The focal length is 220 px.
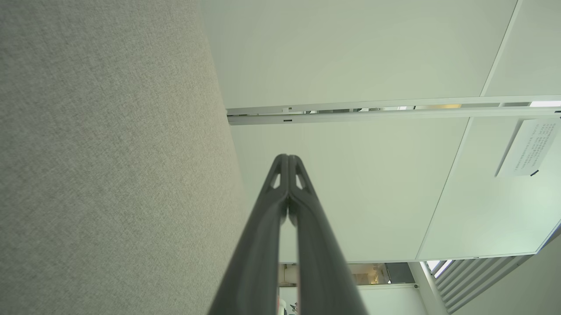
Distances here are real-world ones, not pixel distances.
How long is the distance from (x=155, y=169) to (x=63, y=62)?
0.386 feet

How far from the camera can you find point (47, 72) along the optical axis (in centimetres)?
12.3

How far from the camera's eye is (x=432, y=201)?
1024mm

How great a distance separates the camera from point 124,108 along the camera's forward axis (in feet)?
0.59

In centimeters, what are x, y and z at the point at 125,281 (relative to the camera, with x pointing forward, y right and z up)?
(18.2, -13.8, -11.7)

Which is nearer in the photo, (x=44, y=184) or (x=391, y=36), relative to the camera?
(x=44, y=184)

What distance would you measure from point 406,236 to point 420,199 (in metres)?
0.28

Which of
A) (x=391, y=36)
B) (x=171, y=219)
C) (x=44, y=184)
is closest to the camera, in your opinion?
(x=44, y=184)

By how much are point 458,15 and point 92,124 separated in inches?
35.75

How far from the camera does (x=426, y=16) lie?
24.74 inches

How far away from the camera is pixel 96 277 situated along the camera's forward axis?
0.16m

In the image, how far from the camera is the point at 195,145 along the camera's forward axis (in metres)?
0.30

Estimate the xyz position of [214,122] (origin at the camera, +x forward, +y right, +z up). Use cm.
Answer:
(37.4, -11.5, 4.9)

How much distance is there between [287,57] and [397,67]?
0.38 metres

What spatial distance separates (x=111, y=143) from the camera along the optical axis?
16.9 centimetres

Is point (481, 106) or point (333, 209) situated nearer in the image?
point (481, 106)

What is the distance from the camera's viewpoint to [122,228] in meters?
0.18

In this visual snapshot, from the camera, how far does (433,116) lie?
0.79 m

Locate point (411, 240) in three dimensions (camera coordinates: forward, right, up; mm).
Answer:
(1178, 741, -515)

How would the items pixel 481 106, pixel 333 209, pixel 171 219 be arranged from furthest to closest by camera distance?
1. pixel 333 209
2. pixel 481 106
3. pixel 171 219

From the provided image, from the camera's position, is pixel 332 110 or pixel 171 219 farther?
pixel 332 110

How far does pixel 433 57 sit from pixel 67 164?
90.9 cm

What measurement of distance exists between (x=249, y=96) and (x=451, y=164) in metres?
0.91
